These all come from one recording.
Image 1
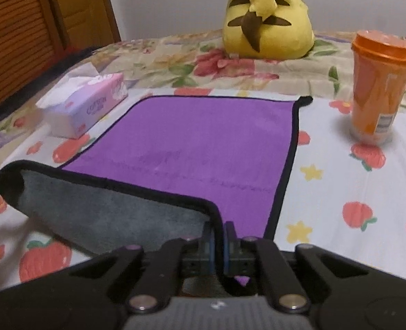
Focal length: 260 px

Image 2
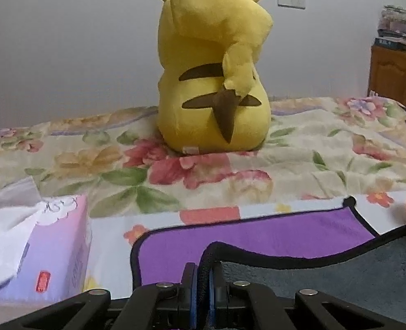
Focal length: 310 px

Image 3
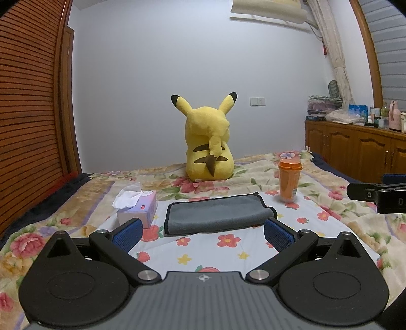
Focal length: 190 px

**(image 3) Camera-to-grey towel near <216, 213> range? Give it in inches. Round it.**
Roughly 21 in.

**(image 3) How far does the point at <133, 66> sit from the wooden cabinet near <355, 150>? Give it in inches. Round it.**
Roughly 84 in.

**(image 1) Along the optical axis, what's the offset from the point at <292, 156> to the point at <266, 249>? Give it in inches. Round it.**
Roughly -7 in.

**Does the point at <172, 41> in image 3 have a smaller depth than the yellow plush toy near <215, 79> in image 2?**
No.

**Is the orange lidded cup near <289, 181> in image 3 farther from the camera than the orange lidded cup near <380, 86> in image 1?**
Yes.

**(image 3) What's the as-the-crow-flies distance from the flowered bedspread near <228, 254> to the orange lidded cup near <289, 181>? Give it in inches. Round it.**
Roughly 12 in.

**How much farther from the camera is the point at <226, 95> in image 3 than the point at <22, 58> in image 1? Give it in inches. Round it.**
41 in.

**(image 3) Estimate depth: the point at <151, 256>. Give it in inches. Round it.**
Roughly 15 in.

